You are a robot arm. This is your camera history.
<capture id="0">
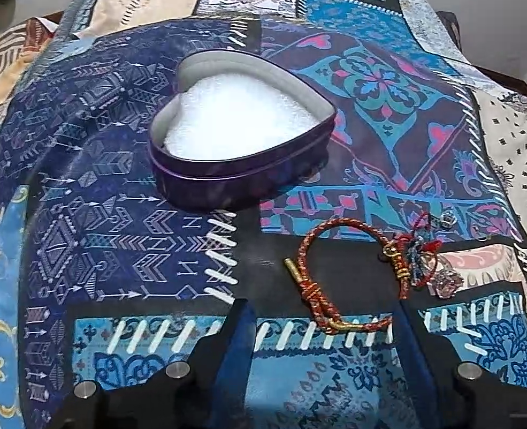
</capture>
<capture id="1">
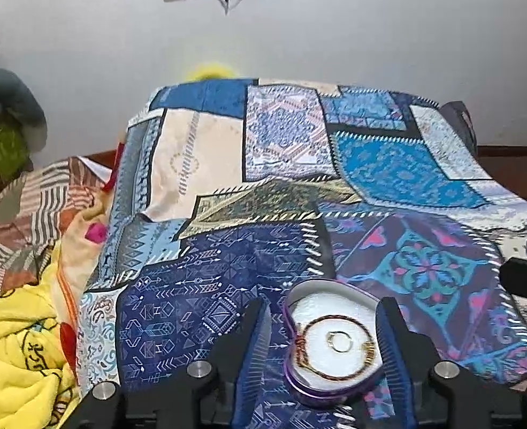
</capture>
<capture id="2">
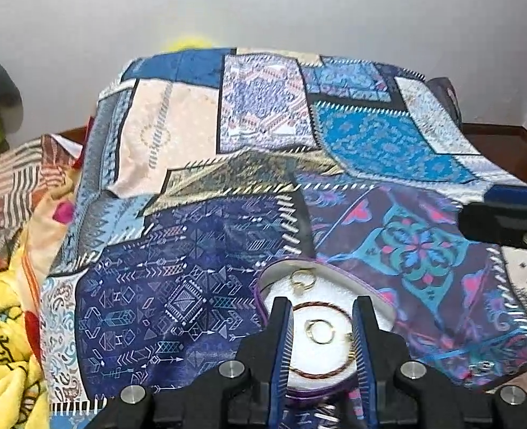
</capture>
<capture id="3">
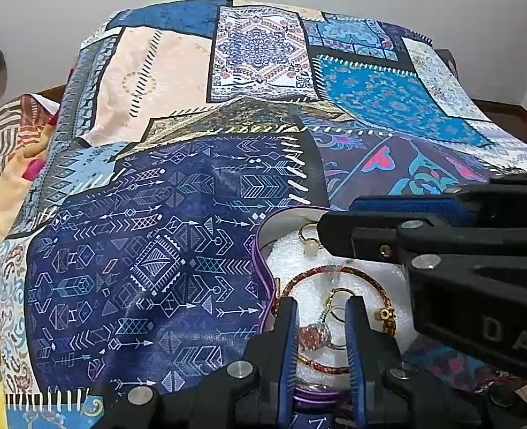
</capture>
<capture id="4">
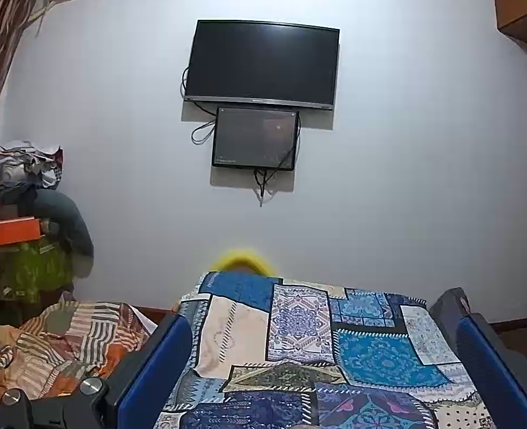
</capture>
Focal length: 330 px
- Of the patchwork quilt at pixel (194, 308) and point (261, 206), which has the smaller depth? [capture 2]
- the patchwork quilt at pixel (194, 308)
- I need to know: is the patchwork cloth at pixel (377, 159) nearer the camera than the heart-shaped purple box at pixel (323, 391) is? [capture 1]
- no
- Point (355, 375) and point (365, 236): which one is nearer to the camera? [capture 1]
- point (355, 375)
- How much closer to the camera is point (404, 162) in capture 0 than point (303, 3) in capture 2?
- 96.4cm
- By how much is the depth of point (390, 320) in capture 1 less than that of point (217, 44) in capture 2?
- 116.5cm
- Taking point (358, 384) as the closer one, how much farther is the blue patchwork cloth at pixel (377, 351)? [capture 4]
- 20.4cm
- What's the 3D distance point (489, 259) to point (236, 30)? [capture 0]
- 25.2cm
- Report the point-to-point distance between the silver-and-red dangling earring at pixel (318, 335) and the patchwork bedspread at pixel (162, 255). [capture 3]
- 9.3cm
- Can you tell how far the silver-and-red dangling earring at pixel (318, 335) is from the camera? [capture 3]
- 14.3cm
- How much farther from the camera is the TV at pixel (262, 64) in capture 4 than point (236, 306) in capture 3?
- 132.5cm
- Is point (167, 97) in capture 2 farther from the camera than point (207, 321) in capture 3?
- yes
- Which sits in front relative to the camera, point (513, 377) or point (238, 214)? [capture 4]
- point (513, 377)
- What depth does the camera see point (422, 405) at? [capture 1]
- 5.8cm
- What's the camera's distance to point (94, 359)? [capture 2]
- 21.8cm
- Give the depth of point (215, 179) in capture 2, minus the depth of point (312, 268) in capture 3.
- 24.9cm
